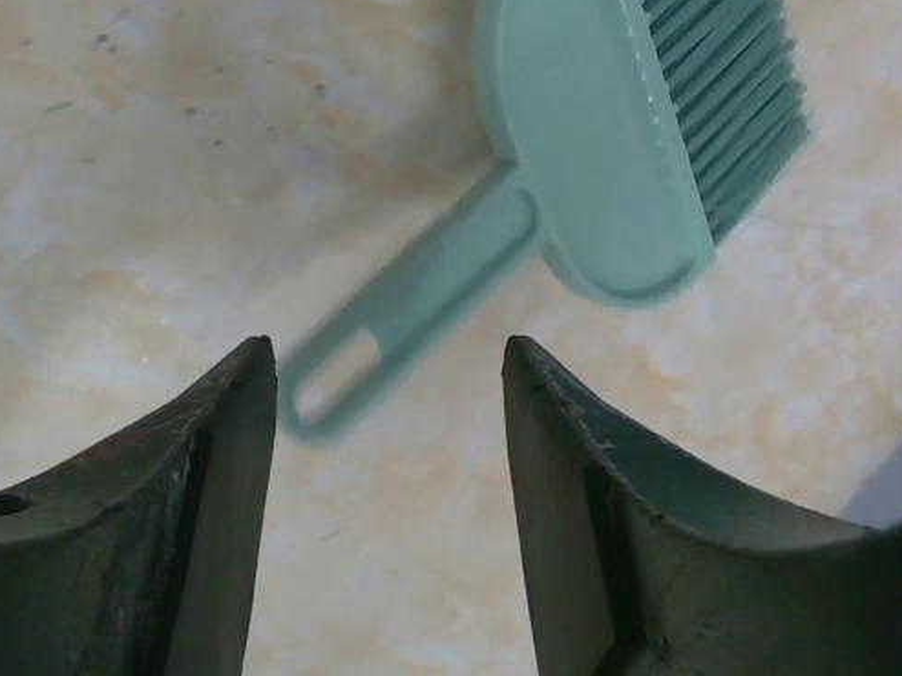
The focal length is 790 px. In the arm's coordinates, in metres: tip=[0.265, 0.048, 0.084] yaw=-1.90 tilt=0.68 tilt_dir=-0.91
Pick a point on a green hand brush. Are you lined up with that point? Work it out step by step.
Green hand brush: pixel (634, 95)
Going straight down, the gripper lands at: (288, 247)
Error right in the picture ≈ 0.098 m
Error up in the picture ≈ 0.038 m
Picture right, in the arm's axes = (cos(yaw), sin(yaw)) = (cos(-1.90), sin(-1.90)) = (-0.323, -0.946)
Picture up, in the arm's axes = (-sin(yaw), cos(yaw)) = (0.946, -0.323)
Move = error right × picture right + error up × picture up = 0.098 × (-0.323, -0.946) + 0.038 × (0.946, -0.323) = (0.004, -0.105) m
Goal = tip + move = (0.265, 0.048) + (0.004, -0.105) = (0.269, -0.057) m
Distance to move = √(0.004² + (-0.105)²) = 0.105 m
Lined up (within 0.02 m)? 0.105 ≥ 0.02, so no
